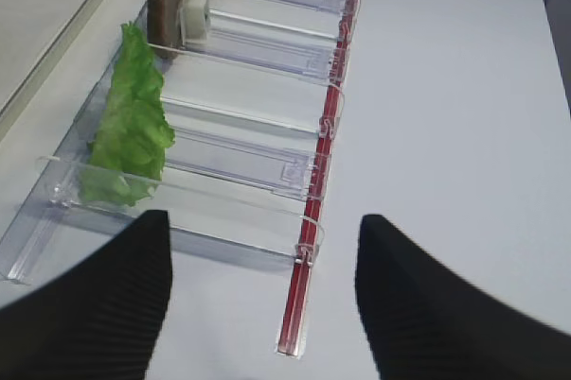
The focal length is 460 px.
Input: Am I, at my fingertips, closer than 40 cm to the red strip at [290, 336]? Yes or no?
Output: yes
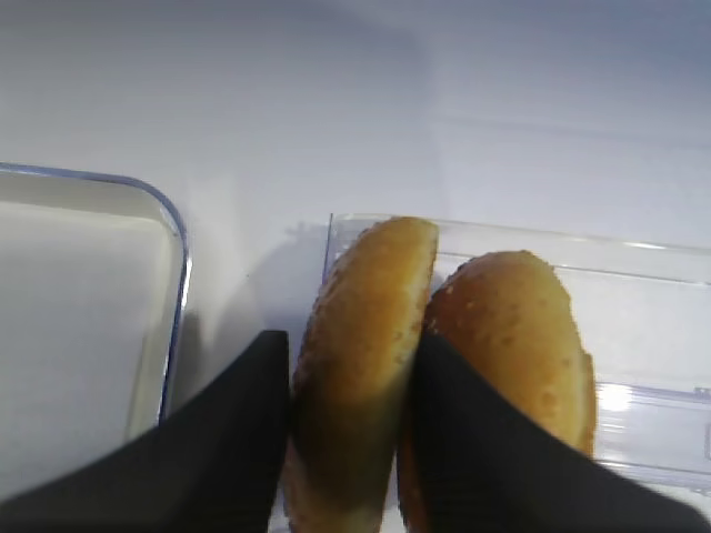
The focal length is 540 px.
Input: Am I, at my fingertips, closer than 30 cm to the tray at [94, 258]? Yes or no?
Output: yes
